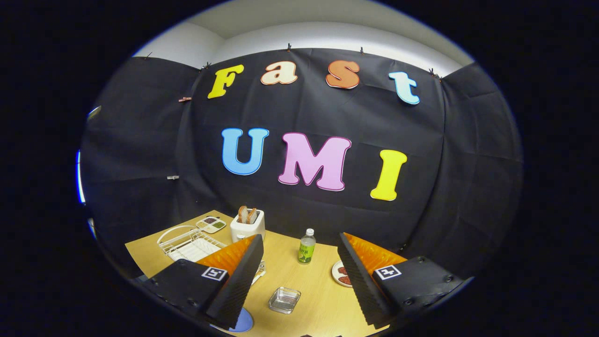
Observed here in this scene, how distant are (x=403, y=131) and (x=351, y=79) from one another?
0.412 m

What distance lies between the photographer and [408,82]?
1.840 ft

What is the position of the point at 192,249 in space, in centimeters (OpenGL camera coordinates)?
(-48.3, -37.3, -45.4)

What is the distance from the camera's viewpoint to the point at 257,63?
0.704m

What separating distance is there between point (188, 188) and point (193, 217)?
0.274 meters

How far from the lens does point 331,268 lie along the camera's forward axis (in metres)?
0.507

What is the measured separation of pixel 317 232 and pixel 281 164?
0.468 meters

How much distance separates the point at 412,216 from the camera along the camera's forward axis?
68.4 centimetres

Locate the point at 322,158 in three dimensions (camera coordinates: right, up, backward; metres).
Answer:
(0.091, 0.090, -0.733)

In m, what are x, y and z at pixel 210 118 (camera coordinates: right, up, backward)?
(-0.619, 0.428, -0.823)

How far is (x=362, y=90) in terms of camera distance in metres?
0.636

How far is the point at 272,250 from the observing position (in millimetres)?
617

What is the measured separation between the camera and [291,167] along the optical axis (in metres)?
0.769

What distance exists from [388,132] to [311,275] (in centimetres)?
80.6

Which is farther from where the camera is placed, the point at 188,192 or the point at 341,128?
the point at 188,192

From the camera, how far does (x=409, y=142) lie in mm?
634

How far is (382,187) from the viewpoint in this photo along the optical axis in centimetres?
70.0

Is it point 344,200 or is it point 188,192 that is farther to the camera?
point 188,192

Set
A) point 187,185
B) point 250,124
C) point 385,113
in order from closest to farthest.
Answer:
point 385,113 → point 250,124 → point 187,185

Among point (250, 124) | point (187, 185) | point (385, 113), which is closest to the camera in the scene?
point (385, 113)

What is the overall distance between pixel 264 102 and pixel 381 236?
1078mm

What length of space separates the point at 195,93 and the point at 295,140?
986 millimetres

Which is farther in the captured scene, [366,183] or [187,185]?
[187,185]
